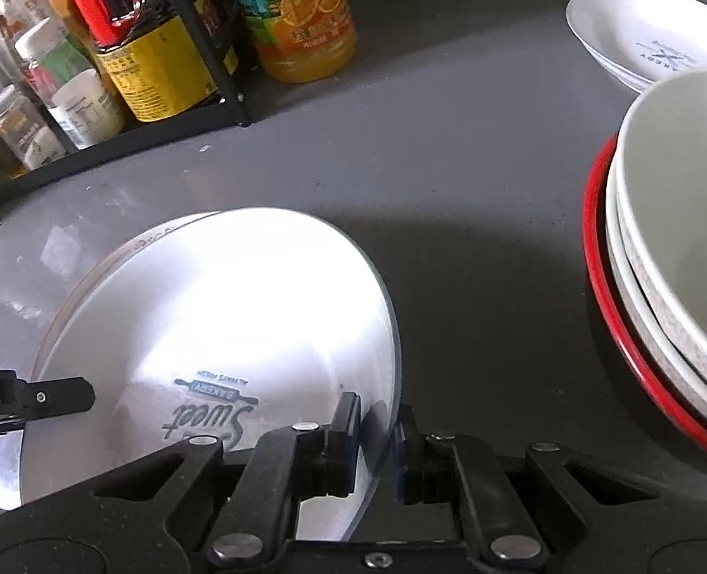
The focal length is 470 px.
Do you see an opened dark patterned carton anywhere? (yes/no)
no
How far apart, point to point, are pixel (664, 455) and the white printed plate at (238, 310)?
around 210 mm
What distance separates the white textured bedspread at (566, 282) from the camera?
no white textured bedspread in view
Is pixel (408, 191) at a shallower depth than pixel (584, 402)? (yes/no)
no
